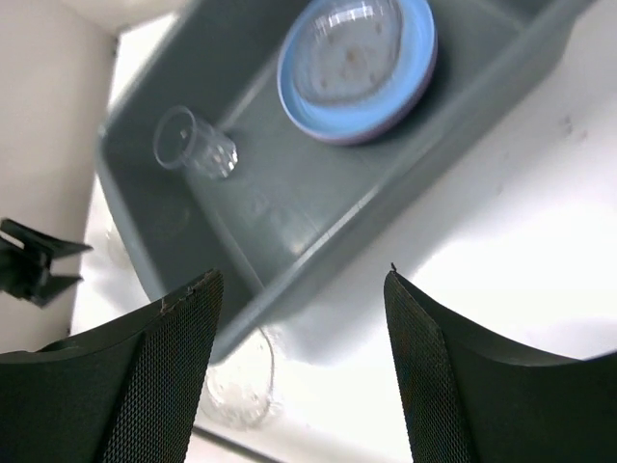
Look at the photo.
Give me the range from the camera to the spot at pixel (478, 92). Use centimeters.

27.5 centimeters

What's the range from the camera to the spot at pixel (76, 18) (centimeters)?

79.5 centimeters

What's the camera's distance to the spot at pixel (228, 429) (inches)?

20.2 inches

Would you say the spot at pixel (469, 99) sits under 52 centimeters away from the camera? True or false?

True

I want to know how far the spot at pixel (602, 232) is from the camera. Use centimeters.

33.8 centimeters

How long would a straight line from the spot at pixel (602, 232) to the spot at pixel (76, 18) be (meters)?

1.002 meters

